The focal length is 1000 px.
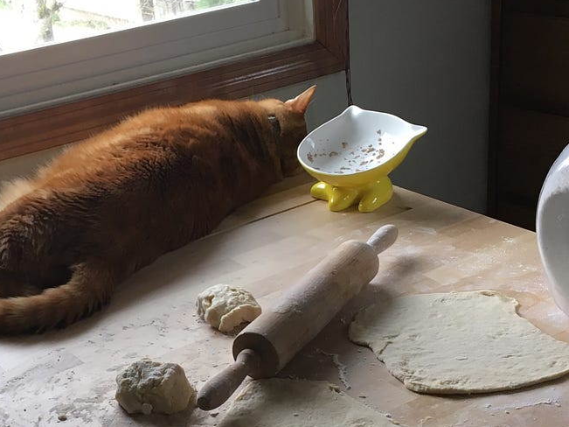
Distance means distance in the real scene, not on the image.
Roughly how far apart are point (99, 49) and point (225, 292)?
0.61 m

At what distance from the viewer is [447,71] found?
7.10 ft

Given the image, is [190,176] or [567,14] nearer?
[190,176]

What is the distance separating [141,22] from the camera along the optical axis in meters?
1.76

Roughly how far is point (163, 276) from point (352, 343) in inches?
12.9

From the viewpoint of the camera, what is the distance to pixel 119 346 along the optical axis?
1.21m

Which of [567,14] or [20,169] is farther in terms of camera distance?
[567,14]

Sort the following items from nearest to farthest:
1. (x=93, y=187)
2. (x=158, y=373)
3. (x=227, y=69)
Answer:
(x=158, y=373) < (x=93, y=187) < (x=227, y=69)

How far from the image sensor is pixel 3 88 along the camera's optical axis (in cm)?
160

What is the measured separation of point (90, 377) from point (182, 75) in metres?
0.75

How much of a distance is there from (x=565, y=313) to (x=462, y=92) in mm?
1052

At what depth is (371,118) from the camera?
1664mm

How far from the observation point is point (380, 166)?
155 centimetres

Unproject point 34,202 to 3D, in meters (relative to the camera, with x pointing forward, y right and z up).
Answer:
(1.39, -0.35, 0.02)

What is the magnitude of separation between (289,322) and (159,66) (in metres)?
0.77

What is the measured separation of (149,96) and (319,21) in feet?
1.28

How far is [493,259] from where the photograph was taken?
1.39 metres

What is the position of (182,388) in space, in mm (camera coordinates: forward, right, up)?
(1058, -109, -186)

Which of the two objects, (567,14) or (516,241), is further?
(567,14)

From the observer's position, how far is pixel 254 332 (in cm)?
110

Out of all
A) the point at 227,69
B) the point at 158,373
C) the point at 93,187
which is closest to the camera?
the point at 158,373

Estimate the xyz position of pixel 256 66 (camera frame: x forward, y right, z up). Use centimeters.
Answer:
(185, -5, 26)

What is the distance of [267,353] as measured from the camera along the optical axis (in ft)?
3.61
